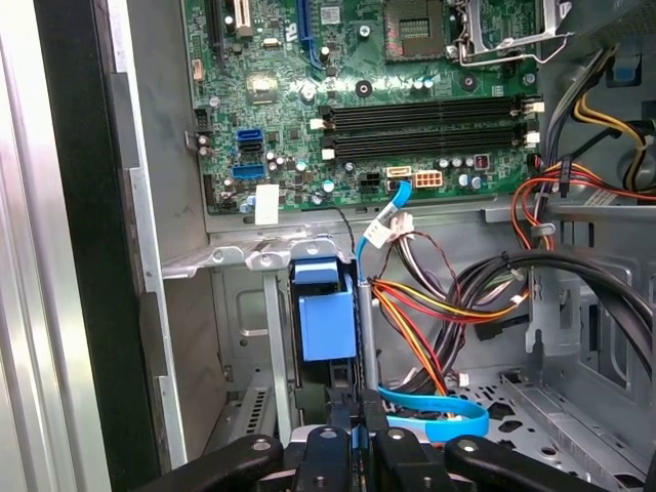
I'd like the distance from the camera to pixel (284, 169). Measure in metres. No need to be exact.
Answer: 0.29m.
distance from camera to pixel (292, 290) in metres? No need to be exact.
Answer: 0.16m.
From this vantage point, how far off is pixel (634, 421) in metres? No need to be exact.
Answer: 0.23m.
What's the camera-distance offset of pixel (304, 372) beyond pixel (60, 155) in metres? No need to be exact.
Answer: 0.03m.
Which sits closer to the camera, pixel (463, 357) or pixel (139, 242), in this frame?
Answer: Pixel (139, 242).
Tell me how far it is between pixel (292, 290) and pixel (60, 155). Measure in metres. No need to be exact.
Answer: 0.09m.
